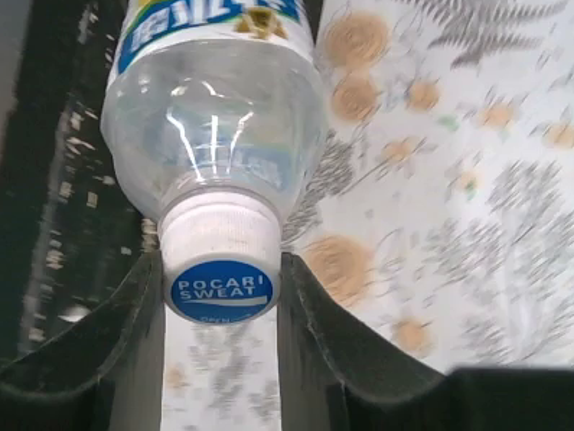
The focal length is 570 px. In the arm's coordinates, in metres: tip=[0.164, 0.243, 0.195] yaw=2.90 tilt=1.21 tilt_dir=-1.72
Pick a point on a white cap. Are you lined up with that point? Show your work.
White cap: pixel (219, 235)
Going straight down, the gripper lands at: (226, 267)
Error right in the picture ≈ 0.003 m
Error up in the picture ≈ 0.004 m
Picture right, in the arm's axes = (cos(yaw), sin(yaw)) = (cos(2.90), sin(2.90)) = (-0.971, 0.239)
Picture up, in the arm's axes = (-sin(yaw), cos(yaw)) = (-0.239, -0.971)
Move = error right · picture right + error up · picture up = 0.003 · (-0.971, 0.239) + 0.004 · (-0.239, -0.971) = (-0.004, -0.003) m
New position = tip + move = (0.164, 0.243) + (-0.004, -0.003) = (0.160, 0.240) m
Distance to move = √((-0.004)² + (-0.003)²) = 0.005 m
Lined up (within 0.02 m)? 0.005 < 0.02, so yes
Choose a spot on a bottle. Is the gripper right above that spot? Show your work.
Bottle: pixel (217, 113)
Going straight down, the gripper lands at: (226, 267)
Error right in the picture ≈ 0.001 m
Error up in the picture ≈ 0.038 m
Picture right, in the arm's axes = (cos(yaw), sin(yaw)) = (cos(2.90), sin(2.90)) = (-0.971, 0.239)
Picture up, in the arm's axes = (-sin(yaw), cos(yaw)) = (-0.239, -0.971)
Move = error right · picture right + error up · picture up = 0.001 · (-0.971, 0.239) + 0.038 · (-0.239, -0.971) = (-0.010, -0.037) m
New position = tip + move = (0.164, 0.243) + (-0.010, -0.037) = (0.154, 0.206) m
Distance to move = √((-0.010)² + (-0.037)²) = 0.038 m
Lined up (within 0.02 m)? 0.038 ≥ 0.02, so no
